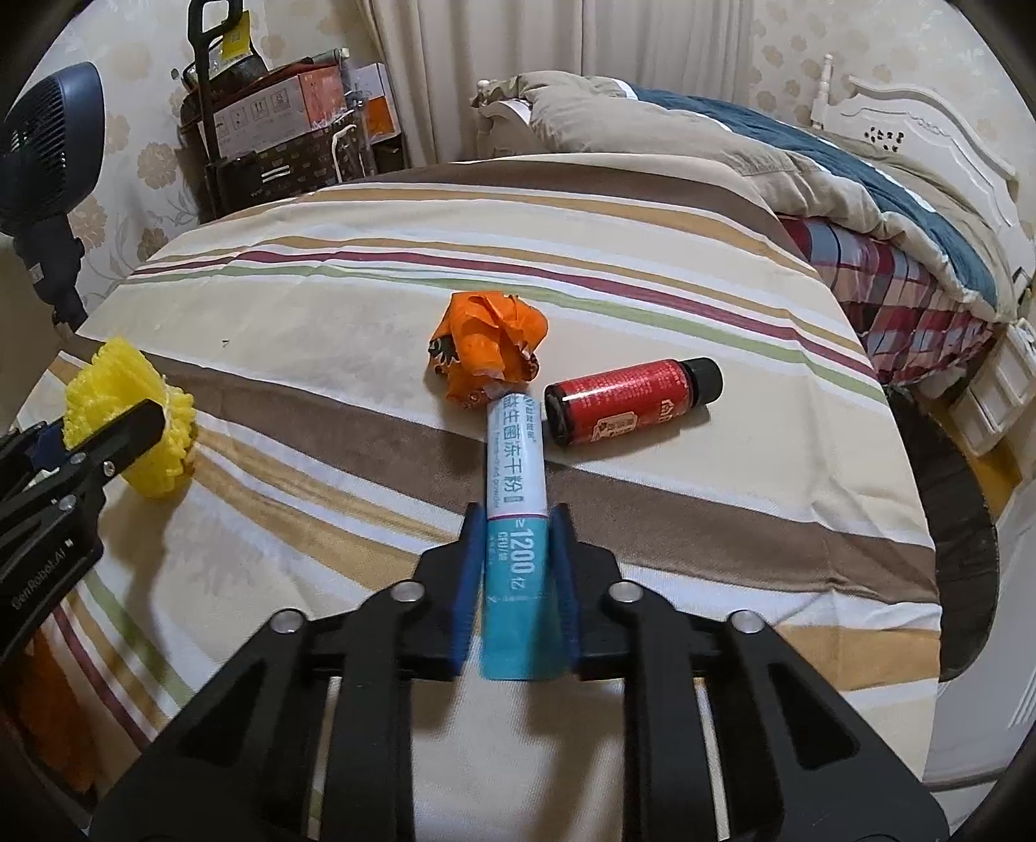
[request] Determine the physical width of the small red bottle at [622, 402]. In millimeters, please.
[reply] 23 mm
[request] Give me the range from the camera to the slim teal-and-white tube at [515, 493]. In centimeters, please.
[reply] 12.1 cm from the camera.
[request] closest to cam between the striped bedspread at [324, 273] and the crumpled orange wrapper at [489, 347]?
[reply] Should be the crumpled orange wrapper.
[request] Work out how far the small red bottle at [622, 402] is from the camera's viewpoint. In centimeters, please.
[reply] Somewhere near 13.4 cm.
